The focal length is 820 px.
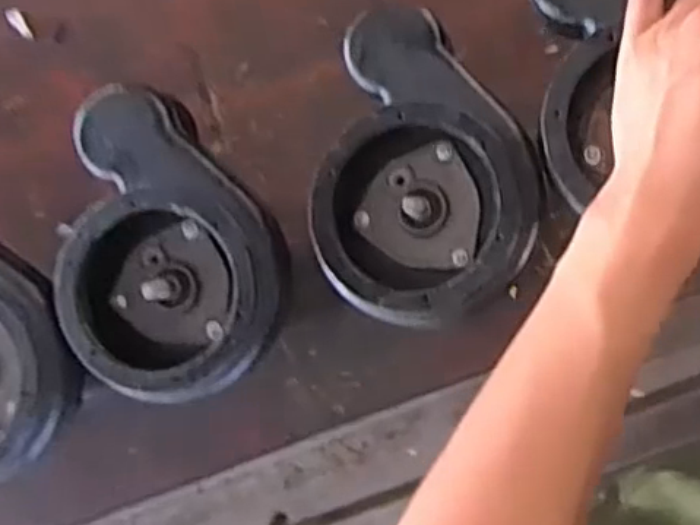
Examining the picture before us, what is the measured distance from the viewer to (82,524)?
70.0 cm

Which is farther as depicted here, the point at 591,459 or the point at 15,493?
the point at 15,493

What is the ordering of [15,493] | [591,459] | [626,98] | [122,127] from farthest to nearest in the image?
[15,493] → [122,127] → [626,98] → [591,459]

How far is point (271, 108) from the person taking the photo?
64.8 centimetres

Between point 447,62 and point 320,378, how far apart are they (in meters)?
0.292

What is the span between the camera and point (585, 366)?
30.7 centimetres

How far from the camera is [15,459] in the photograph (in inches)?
19.65

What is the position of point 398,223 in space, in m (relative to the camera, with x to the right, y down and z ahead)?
(0.027, -0.021, 0.442)

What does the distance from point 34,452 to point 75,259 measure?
10.8cm

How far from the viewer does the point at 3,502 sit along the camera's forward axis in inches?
28.22

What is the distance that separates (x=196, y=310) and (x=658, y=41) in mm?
285

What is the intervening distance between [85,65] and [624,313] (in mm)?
526

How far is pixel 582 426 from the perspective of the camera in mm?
306

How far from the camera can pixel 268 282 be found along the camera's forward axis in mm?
461

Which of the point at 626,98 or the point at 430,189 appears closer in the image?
the point at 626,98

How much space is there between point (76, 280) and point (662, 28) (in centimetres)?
33.3

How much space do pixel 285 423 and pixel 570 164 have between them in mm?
344

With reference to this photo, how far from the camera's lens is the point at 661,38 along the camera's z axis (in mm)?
350

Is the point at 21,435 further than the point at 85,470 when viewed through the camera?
No

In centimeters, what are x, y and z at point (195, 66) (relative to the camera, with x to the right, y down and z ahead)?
(-11.4, -15.1, 66.3)

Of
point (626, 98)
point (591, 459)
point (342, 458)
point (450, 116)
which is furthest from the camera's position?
point (342, 458)

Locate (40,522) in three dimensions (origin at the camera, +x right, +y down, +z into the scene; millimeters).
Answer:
(-226, 196, 704)

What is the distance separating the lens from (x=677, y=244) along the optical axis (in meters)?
0.312
